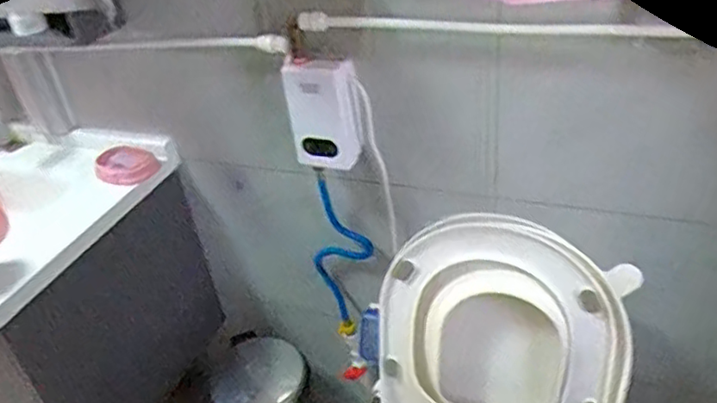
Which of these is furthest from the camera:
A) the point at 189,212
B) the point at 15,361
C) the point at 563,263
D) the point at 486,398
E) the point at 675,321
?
the point at 15,361

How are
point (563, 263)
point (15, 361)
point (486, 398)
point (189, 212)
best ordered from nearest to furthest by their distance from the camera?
point (563, 263)
point (486, 398)
point (189, 212)
point (15, 361)

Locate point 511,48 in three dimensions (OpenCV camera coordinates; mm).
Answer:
(231, -231, 950)

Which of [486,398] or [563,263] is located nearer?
[563,263]

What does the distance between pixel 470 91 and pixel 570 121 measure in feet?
0.535

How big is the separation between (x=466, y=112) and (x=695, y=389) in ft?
2.311

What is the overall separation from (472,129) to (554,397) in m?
0.445

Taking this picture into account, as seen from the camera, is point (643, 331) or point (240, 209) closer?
point (643, 331)

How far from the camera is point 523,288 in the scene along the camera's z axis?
2.983ft

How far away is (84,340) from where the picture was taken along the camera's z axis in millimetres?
1468

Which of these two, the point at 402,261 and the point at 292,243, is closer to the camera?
the point at 402,261

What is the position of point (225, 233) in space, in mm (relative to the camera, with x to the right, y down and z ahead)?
(-296, 72, 1396)

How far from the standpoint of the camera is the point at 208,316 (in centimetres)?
155.8

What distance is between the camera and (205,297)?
1516 mm

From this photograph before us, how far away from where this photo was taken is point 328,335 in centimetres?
138.4

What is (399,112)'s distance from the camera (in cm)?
106.8

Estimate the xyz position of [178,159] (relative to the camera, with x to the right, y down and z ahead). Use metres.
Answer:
(-0.354, -0.082, 1.238)

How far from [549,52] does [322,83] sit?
0.353 m

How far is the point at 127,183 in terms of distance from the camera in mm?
1194

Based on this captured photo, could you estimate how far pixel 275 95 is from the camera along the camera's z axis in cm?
107.6

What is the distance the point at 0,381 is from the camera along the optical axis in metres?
1.494

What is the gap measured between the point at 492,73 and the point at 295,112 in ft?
1.123

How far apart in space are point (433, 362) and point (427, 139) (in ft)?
1.239
